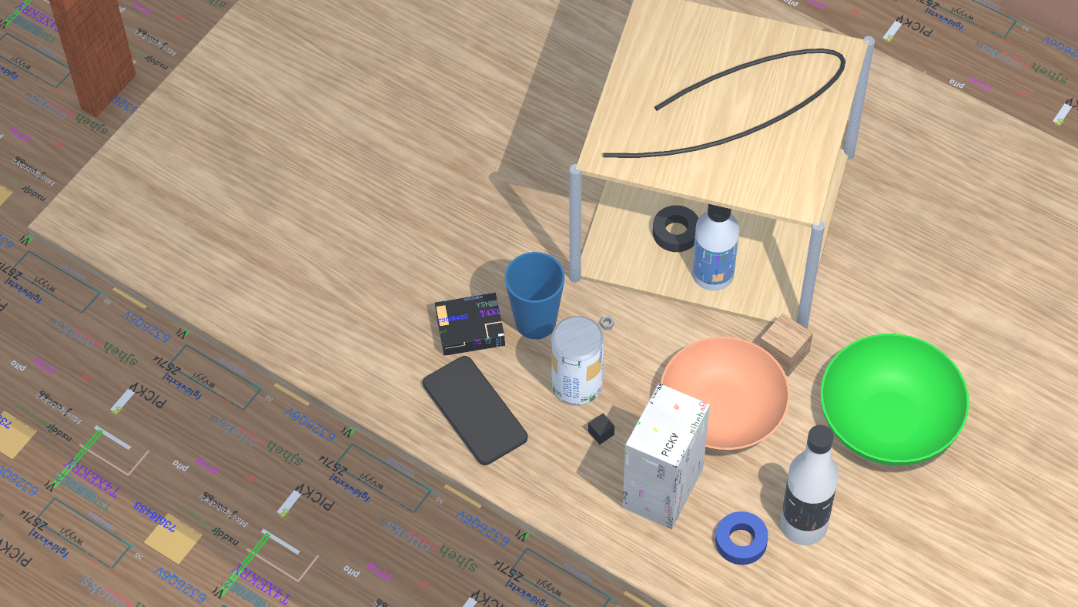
How far does pixel (608, 276) sit from the cube at (787, 343)? I need it in m.
=> Roughly 0.27 metres.
Compute the depth of the cube at (787, 343) in camera coordinates. I need it in m.
=> Roughly 3.01 metres.
Could you check if pixel (575, 352) is closer to the camera than 2.1 metres? (yes/no)
=> No.
Measure how far the bottle at (810, 490) and pixel (553, 323) are from each other. I need it in m.
=> Roughly 0.45 metres.
